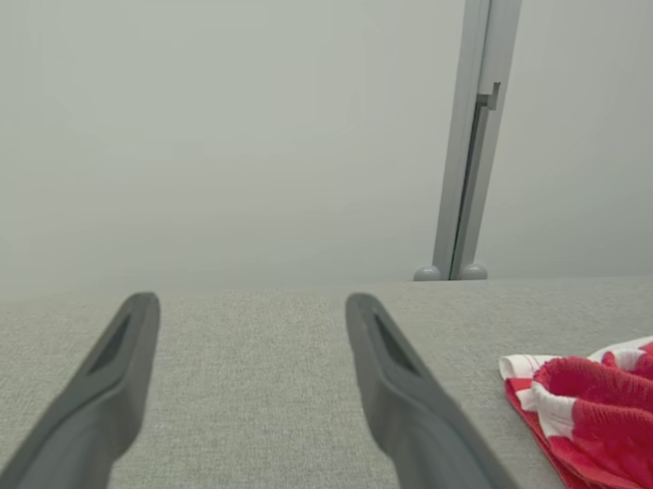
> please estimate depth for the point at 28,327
The distance from the camera to the point at 28,327 comes out to 39.4 cm.
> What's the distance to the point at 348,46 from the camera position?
The depth of the point at 348,46 is 65.1 cm.
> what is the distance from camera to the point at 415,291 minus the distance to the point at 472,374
Depth-wise, the point at 415,291 exceeds the point at 472,374 by 13.1 cm.
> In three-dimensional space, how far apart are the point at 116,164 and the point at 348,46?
The 3D distance between the point at 116,164 and the point at 348,46 comes to 35.9 cm.
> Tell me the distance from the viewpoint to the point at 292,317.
The point at 292,317 lies at roughly 40.4 cm from the camera.
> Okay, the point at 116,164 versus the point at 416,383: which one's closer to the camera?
Of the point at 116,164 and the point at 416,383, nearest the camera position is the point at 416,383.
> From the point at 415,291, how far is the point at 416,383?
The actual distance between the point at 415,291 and the point at 416,383 is close to 37.8 cm.
